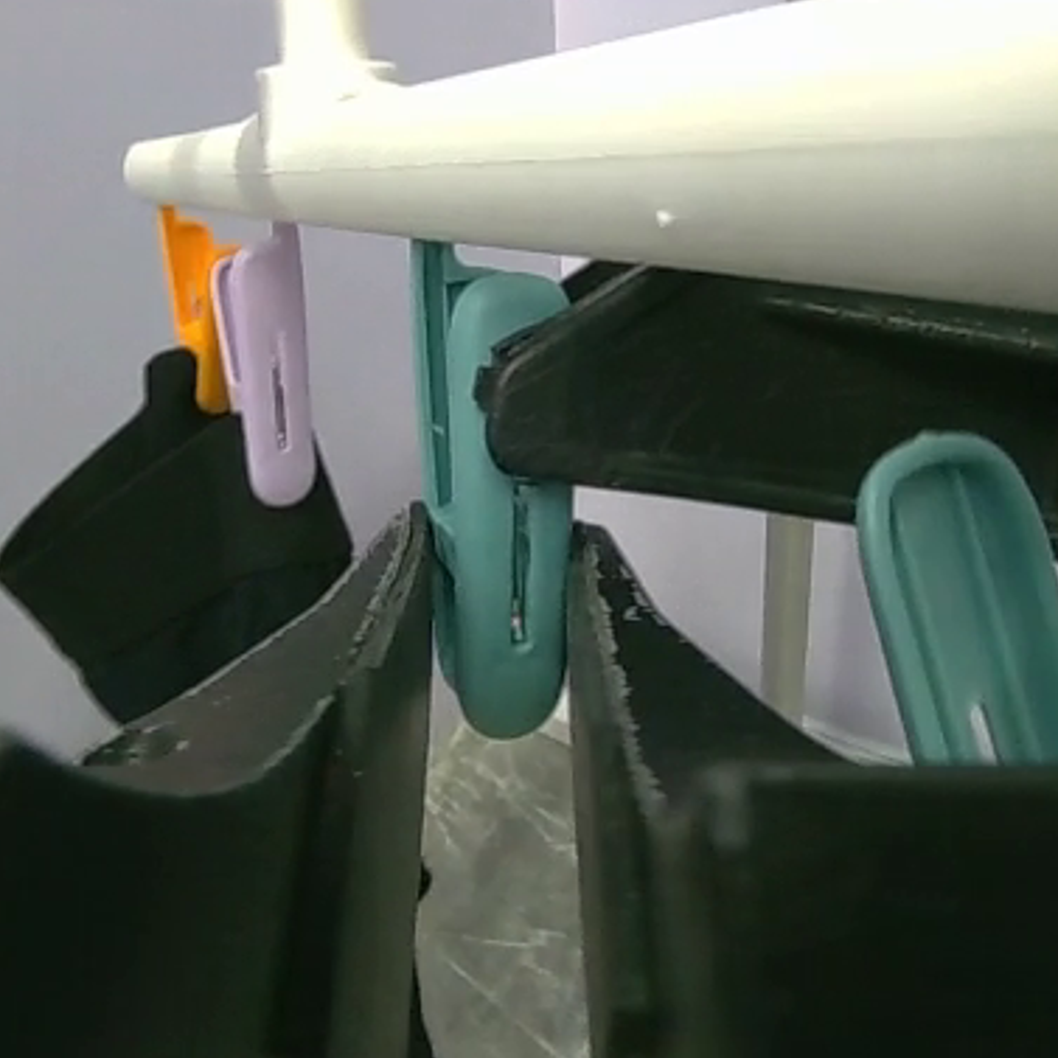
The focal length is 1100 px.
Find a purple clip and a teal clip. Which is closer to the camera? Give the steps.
Purple clip: pixel (259, 287), depth ≈ 24.3 cm
Teal clip: pixel (503, 526), depth ≈ 13.3 cm
Depths: 13.3 < 24.3
Closer to the camera: teal clip
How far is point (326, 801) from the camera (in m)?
0.079
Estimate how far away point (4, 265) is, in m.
0.415
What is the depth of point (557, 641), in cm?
13.7
